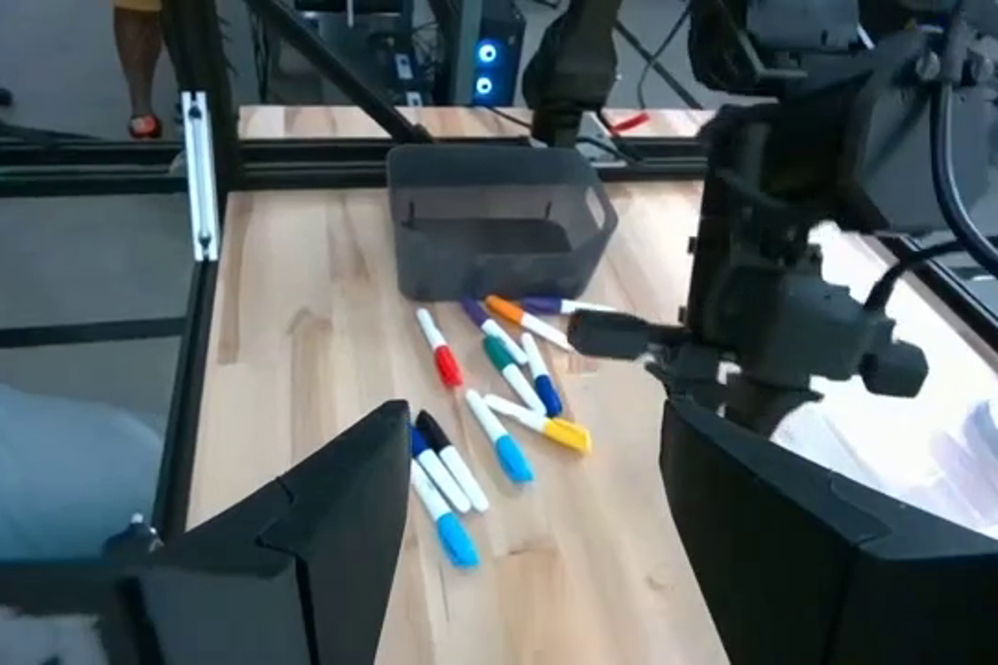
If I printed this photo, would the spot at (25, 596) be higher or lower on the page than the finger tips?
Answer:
The spot at (25, 596) is lower in the photo.
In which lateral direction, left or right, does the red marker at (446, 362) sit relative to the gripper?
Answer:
It's left for the red marker at (446, 362).
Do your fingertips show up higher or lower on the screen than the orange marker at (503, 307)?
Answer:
In the 2D image, the fingertips appear lower than the orange marker at (503, 307).
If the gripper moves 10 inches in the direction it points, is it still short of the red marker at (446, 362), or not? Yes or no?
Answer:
yes
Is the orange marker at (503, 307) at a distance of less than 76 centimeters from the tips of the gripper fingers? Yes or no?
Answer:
yes
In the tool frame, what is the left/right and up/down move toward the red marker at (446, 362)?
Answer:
It's 1.8 inches left and 5.5 inches down.
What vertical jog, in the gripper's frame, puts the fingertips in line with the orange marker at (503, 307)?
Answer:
Go 4.5 inches down.
